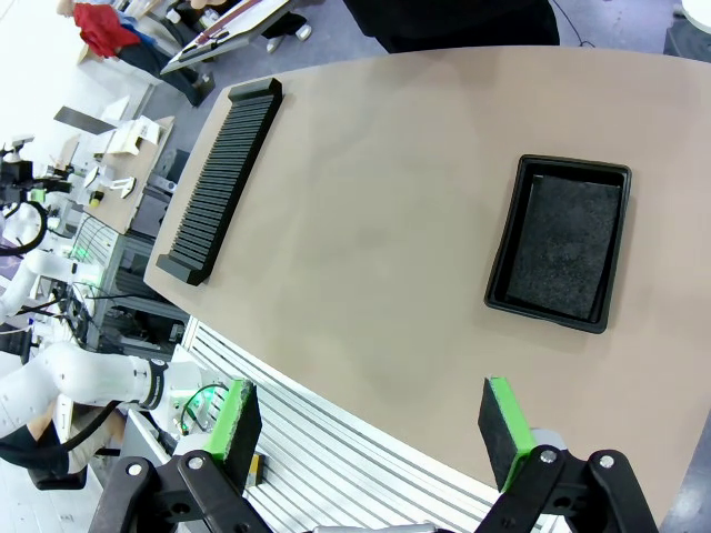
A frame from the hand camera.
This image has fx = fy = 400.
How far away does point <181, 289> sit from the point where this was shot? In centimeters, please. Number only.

85.9

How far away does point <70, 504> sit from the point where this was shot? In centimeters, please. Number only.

212.4

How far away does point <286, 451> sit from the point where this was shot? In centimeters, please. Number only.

77.1

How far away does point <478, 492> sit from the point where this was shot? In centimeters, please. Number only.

53.8

